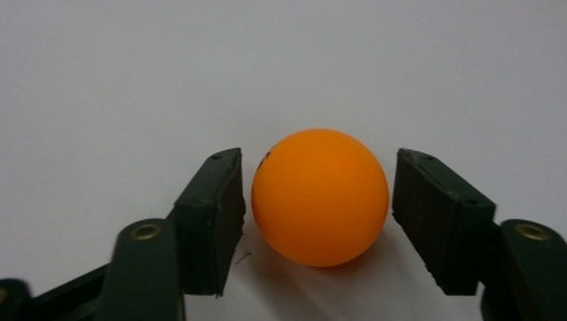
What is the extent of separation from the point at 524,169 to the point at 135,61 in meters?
0.175

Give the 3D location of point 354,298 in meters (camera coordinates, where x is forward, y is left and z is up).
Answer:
(0.101, -0.022, -0.043)

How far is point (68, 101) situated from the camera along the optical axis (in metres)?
0.137

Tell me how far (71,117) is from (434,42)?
0.570 ft

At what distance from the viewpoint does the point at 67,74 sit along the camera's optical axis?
145mm

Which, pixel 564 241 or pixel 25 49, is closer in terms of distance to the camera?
pixel 564 241

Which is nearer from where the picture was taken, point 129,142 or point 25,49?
point 129,142

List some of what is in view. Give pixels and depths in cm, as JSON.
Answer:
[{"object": "orange ball", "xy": [320, 197], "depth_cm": 7.6}]

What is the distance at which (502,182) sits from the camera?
12.3cm

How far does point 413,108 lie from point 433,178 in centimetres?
7.4

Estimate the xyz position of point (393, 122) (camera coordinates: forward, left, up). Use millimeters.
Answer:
(137, -47, 17)

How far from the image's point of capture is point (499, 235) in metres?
0.063

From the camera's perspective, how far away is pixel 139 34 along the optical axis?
0.159 meters

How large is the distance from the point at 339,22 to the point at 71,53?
0.132 m

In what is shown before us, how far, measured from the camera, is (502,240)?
62 millimetres

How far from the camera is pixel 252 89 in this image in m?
0.143

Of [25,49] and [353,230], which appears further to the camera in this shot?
[25,49]

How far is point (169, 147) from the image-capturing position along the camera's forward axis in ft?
0.417
